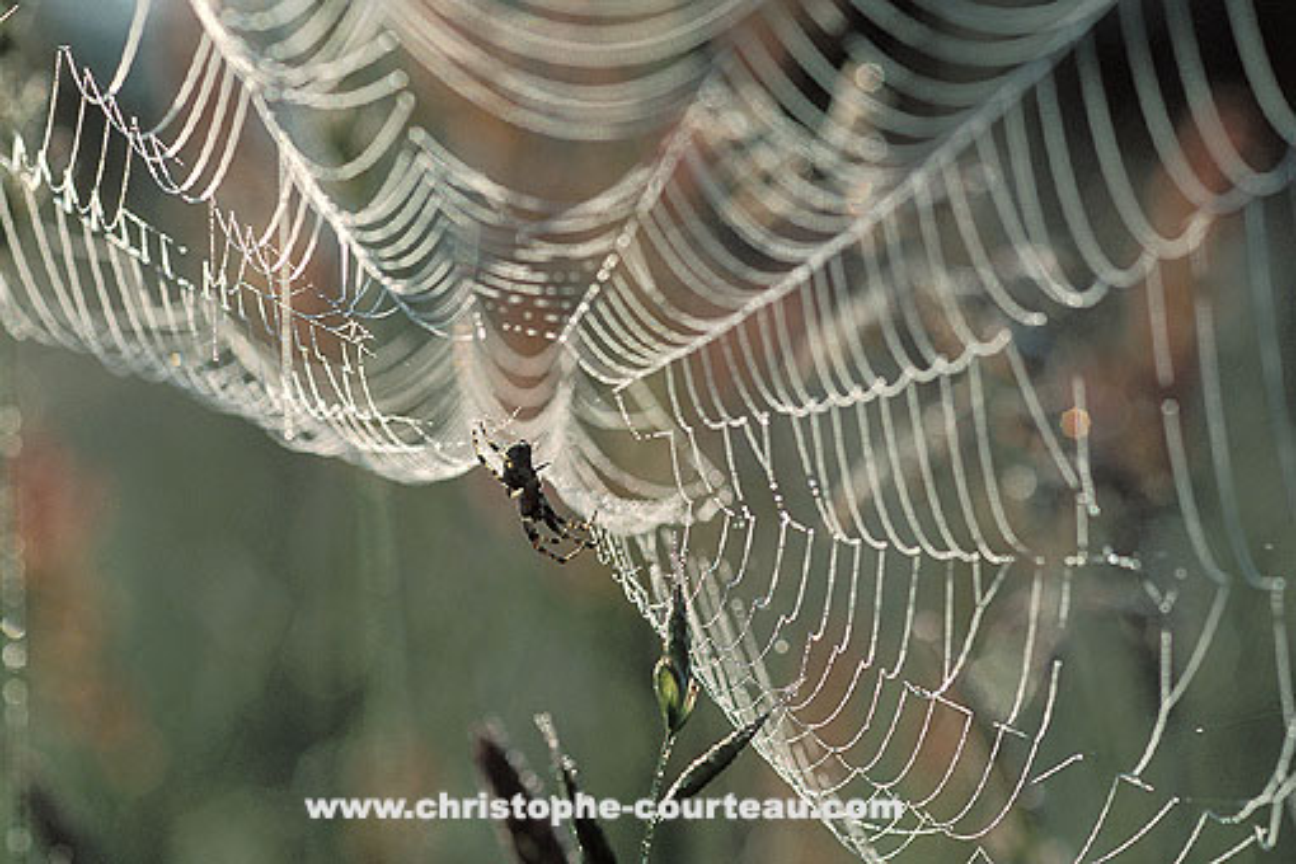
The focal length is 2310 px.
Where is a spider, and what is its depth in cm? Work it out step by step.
Location: (534, 499)
Opposite edges: (479, 428), (575, 555)
Size in pixels = sqrt((575 - 479)^2 + (555 - 428)^2) = 159 px
True size ≈ 2.0 cm
Distance = focal length * true size / size in pixels = 2310 * 2.0 / 159 = 29.1 cm
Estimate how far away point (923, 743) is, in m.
0.293
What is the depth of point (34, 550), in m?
0.326
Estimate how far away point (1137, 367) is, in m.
0.283
